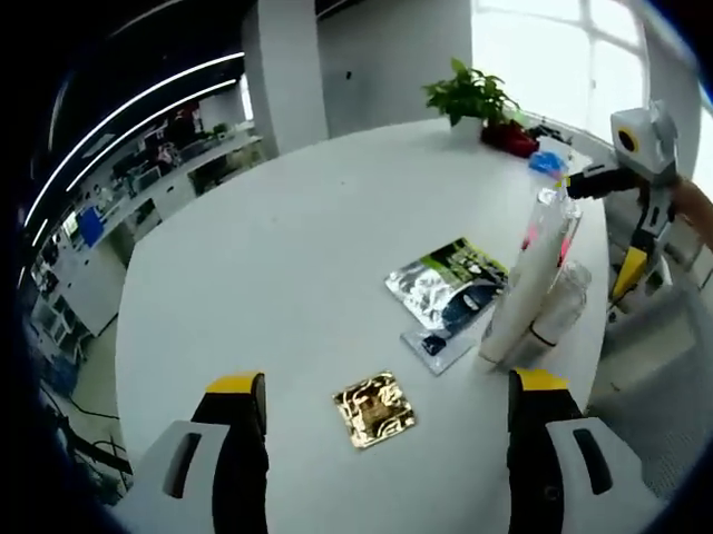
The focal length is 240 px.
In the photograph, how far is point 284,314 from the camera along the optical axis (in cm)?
28.4

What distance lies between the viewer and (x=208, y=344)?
0.25 meters

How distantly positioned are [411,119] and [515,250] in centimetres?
254.9

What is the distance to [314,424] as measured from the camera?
0.19m

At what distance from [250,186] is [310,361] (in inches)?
26.04

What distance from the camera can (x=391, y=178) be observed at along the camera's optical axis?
22.07 inches

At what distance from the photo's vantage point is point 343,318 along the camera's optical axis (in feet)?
0.90

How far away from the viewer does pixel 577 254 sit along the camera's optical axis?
12.69 inches

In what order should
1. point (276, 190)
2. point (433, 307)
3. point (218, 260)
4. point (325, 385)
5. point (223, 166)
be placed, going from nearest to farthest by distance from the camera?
point (325, 385), point (433, 307), point (218, 260), point (276, 190), point (223, 166)

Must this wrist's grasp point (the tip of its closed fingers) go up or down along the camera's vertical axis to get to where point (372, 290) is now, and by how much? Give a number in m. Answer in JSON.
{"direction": "up", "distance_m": 0.029}

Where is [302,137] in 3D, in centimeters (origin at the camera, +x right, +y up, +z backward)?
(-87.2, 156.0, -226.2)

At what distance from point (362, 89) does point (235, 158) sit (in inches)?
79.33

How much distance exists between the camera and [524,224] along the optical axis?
390mm

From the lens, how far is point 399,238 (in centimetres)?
37.5

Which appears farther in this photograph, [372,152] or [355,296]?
[372,152]

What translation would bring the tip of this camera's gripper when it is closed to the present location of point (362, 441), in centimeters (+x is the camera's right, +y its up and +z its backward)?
(-1.2, -10.0, -4.9)

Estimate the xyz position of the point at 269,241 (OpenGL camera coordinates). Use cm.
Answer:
(-20.5, 6.0, -40.4)

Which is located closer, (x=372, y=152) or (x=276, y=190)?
(x=276, y=190)

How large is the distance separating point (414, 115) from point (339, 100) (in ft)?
3.67

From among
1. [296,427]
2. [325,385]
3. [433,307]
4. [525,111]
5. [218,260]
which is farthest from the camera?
[525,111]

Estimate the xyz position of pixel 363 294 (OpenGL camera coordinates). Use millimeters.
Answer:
(-19, -25, -300)

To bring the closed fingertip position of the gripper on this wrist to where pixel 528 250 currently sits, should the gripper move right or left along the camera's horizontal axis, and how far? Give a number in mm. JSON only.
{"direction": "right", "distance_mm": 92}

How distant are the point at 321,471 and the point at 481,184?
627mm

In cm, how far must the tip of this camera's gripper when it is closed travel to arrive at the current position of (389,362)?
11.6

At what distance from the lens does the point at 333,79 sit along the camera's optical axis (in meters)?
2.28

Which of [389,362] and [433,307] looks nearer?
[389,362]

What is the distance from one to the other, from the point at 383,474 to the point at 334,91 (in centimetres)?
348.9
